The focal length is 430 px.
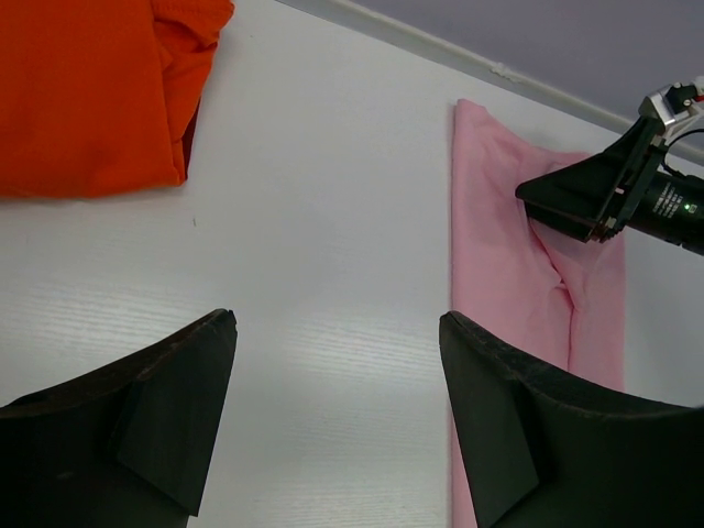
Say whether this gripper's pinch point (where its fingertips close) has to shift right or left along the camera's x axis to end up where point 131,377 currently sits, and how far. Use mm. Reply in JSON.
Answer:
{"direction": "left", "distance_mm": 39}

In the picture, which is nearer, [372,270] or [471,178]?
[372,270]

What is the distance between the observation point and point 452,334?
0.427ft

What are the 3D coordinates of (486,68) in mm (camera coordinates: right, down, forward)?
(161, -247, 524)

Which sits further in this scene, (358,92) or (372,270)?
(358,92)

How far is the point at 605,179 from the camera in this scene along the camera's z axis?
38.2 centimetres

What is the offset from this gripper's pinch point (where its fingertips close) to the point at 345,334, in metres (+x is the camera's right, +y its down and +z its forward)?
(-0.002, 0.041, 0.233)

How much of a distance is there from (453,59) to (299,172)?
253 millimetres

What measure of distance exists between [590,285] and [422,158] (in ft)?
0.806

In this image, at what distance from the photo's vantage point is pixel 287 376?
1.170 ft

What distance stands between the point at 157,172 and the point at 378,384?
9.95 inches

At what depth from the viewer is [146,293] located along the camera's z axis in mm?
330

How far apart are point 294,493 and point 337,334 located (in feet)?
0.430

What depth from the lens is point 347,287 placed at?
39.1 cm

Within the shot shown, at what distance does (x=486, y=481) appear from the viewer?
3.89 inches

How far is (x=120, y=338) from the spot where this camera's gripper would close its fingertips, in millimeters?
240

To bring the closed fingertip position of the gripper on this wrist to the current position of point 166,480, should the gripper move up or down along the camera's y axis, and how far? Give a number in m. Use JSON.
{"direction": "down", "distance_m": 0.031}

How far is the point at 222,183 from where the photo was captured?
1.209ft

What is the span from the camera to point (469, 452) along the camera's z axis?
113 mm

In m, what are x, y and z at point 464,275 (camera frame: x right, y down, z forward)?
(0.111, 0.006, 0.438)

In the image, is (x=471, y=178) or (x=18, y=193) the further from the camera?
(x=471, y=178)

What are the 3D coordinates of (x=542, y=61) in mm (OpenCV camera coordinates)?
(230, -256, 521)

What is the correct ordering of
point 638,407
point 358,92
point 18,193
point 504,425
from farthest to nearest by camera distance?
point 358,92 > point 18,193 > point 504,425 > point 638,407

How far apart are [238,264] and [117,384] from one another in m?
0.284

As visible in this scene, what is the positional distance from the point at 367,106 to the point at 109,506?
1.388 ft

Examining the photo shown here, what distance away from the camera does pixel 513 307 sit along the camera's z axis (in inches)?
17.76

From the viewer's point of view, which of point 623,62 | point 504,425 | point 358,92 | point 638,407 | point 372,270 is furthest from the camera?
point 623,62
